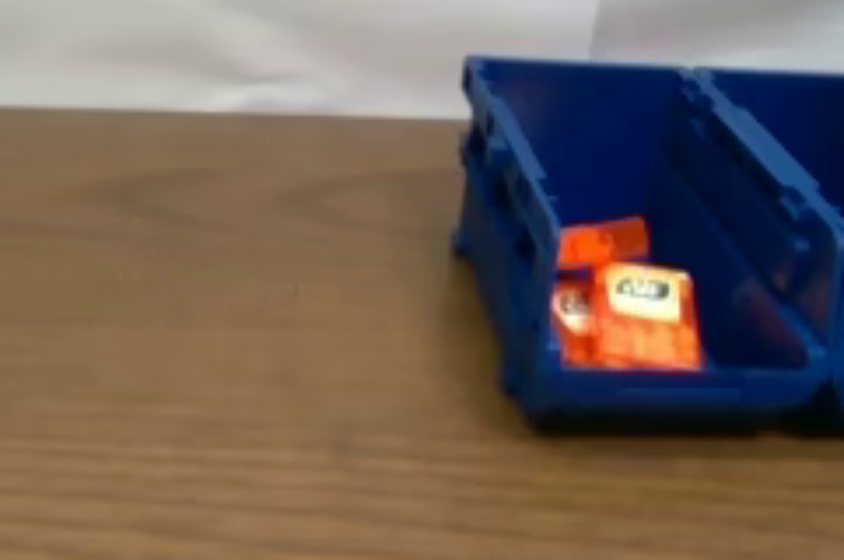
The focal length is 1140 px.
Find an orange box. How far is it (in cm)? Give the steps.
Pixel: (646, 295)
Edges: (597, 316), (695, 316)
Size in pixels = 695 - 597 = 98 px
Physical size ~ 3.5 cm
Depth = focal length * physical size / size in pixels = 1140 * 3.5 / 98 = 40.7 cm
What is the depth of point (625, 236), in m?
0.46
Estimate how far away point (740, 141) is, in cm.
42.0
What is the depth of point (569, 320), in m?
0.42
